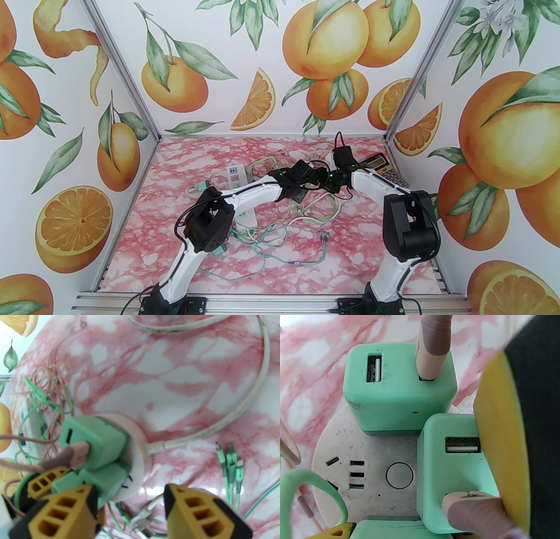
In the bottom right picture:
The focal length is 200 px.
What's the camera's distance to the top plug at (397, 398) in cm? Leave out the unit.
6.5
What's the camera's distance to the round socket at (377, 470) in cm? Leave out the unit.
10.0
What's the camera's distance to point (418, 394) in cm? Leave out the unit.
6.5
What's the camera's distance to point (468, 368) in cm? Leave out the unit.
14.8
